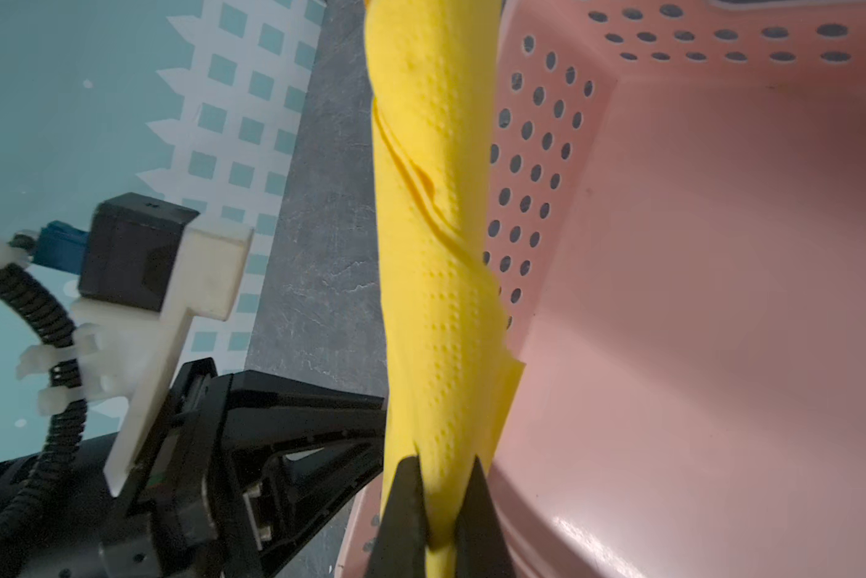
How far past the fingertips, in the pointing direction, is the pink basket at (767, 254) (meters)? about 0.082 m
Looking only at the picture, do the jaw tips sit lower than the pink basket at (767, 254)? yes
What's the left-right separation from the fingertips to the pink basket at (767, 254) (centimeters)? right 13.0 cm
